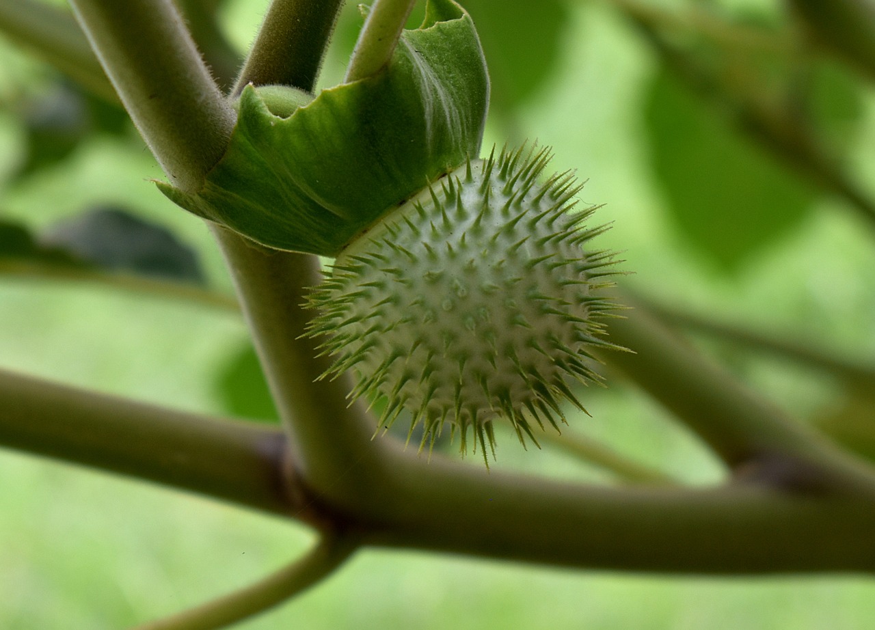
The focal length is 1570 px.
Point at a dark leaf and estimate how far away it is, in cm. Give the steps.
Pixel: (125, 244)
Endpoints: (52, 227), (199, 264)
Apparent size = √((199 - 52)² + (264 - 227)²) = 152 px
True size ≈ 3.0 cm
Distance from the camera = focal length × true size / apparent size = 1570 × 3.0 / 152 = 31.0 cm
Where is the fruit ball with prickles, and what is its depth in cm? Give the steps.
Pixel: (471, 302)
Endpoints: (353, 393), (591, 208)
Apparent size = √((591 - 353)² + (393 - 208)²) = 301 px
True size ≈ 3.6 cm
Distance from the camera = focal length × true size / apparent size = 1570 × 3.6 / 301 = 18.8 cm
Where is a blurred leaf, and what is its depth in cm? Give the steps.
Pixel: (718, 178)
Endpoints: (647, 91), (769, 243)
Apparent size = √((769 - 647)² + (243 - 91)²) = 195 px
True size ≈ 5.0 cm
Distance from the camera = focal length × true size / apparent size = 1570 × 5.0 / 195 = 40.3 cm
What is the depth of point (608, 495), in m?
0.230
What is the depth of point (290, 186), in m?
0.176
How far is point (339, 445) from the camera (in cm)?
21.0
